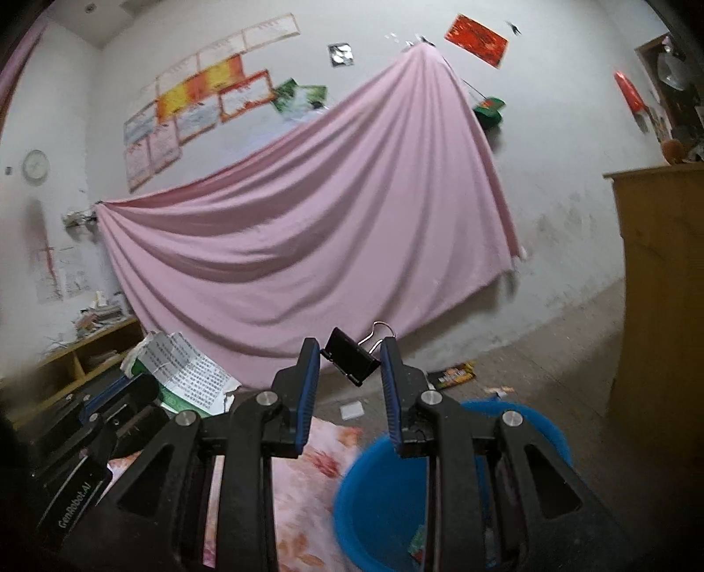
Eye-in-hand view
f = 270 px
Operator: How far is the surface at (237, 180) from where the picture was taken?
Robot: 97.9 centimetres
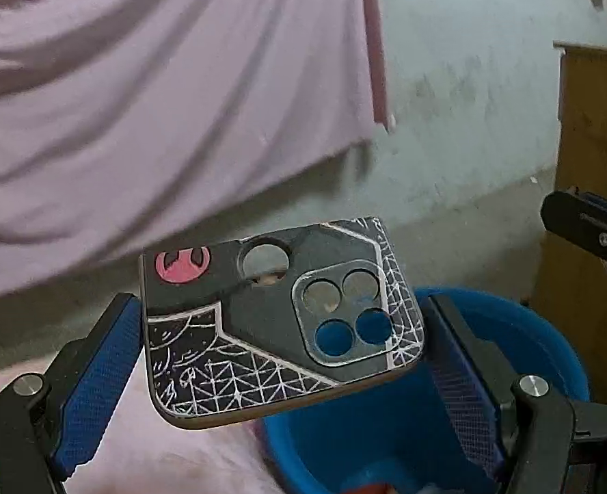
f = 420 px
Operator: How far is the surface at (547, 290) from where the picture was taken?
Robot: 78.6 centimetres
